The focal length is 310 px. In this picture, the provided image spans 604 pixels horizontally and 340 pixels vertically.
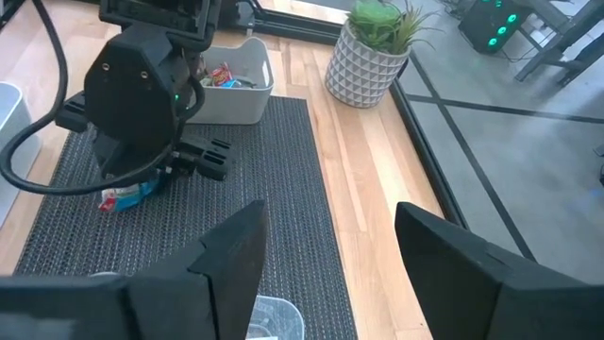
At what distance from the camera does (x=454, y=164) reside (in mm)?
1869

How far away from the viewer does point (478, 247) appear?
71 millimetres

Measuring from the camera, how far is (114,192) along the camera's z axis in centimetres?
35.1

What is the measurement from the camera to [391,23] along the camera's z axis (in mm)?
530

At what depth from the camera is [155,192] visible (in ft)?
1.300

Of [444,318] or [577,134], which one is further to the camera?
[577,134]

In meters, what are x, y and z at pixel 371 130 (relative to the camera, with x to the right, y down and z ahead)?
(0.134, -0.072, 0.588)

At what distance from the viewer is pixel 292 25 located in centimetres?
71.4

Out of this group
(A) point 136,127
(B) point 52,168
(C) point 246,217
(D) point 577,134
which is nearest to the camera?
(C) point 246,217

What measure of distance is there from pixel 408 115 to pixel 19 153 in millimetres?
611

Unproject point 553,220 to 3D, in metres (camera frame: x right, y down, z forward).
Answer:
(1.428, 0.297, 1.717)

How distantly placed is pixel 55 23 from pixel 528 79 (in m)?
3.724

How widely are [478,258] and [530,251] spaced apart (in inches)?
74.91

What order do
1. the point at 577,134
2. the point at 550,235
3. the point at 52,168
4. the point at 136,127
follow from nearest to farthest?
the point at 136,127 → the point at 52,168 → the point at 550,235 → the point at 577,134

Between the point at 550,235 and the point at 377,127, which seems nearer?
the point at 377,127

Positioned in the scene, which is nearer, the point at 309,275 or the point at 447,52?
the point at 309,275

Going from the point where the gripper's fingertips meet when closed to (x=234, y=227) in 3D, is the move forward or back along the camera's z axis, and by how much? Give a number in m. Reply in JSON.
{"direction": "back", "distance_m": 0.025}

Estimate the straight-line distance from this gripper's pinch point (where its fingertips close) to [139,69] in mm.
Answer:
176

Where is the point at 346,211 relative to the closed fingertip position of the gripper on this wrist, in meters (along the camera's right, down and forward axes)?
(0.058, 0.046, 0.351)

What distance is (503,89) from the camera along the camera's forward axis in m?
2.766

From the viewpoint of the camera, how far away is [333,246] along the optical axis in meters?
0.419

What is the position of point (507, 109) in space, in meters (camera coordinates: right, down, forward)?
(1.725, -0.494, 2.545)

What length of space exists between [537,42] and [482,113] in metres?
1.612

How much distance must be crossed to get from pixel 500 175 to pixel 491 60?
1.777 m

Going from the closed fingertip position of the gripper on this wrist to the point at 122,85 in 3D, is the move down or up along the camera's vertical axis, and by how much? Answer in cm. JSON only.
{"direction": "up", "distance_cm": 7.7}

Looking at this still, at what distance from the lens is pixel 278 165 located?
478 millimetres

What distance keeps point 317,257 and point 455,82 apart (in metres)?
2.699
